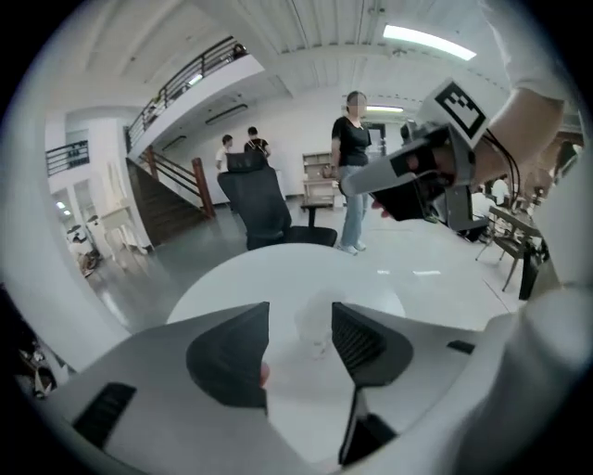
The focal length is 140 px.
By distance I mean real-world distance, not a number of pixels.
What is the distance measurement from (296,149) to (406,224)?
295.8 centimetres

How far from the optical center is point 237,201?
0.918 meters

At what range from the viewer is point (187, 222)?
8.495 feet

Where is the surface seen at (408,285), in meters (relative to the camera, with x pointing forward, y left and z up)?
(1.153, -1.074, -0.482)

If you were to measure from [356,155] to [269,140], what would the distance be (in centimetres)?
277.2

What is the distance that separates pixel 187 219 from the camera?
2.616 metres

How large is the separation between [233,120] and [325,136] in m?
2.430

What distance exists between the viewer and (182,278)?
119.7cm

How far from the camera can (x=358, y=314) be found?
0.229 feet

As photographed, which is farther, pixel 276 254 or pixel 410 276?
pixel 410 276

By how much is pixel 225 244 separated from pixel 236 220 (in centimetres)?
100.9

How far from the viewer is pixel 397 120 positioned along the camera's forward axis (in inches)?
105.60

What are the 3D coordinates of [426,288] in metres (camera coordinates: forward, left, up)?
(1.068, -1.258, -0.510)

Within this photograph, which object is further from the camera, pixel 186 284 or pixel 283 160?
pixel 283 160

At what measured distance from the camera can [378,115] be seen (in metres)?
2.803

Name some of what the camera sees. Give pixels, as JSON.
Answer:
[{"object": "small clear cotton swab container", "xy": [319, 325]}]

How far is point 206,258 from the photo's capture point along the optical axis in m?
1.541

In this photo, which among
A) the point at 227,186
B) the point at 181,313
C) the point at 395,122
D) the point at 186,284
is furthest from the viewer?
the point at 395,122
